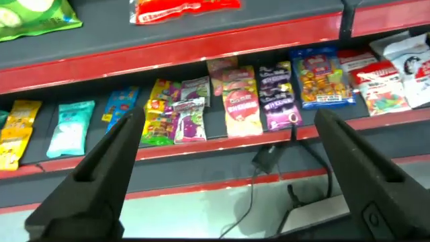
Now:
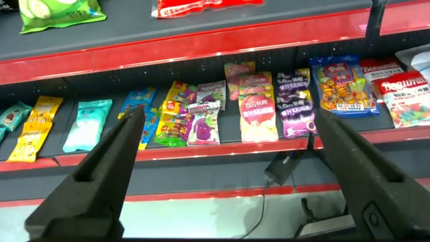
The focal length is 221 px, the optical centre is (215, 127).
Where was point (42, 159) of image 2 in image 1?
[25, 166]
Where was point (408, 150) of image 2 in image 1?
[383, 133]
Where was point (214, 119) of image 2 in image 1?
[200, 116]
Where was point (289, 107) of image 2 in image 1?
[272, 101]
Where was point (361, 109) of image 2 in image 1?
[339, 99]
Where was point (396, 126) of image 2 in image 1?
[371, 114]
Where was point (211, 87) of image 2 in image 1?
[195, 83]
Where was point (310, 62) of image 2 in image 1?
[290, 55]
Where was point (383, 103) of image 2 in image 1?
[359, 92]
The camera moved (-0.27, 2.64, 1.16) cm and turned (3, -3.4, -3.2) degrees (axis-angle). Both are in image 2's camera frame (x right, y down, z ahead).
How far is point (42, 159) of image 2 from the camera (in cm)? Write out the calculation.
In image 1: (25, 166)
Lens distortion: small
Corrected for the turn = (25, 166) rotated by (-3, 3.4, 3.2) degrees = (43, 166)
Parallax in y = 166 - 159 = 7 px, too small to triangulate
Depth: about 82.3 cm
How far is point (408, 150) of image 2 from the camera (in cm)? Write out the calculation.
In image 1: (383, 133)
Lens distortion: small
Corrected for the turn = (383, 133) rotated by (-3, 3.4, 3.2) degrees = (404, 155)
Parallax in y = 155 - 150 = 5 px, too small to triangulate
Depth: about 98.2 cm
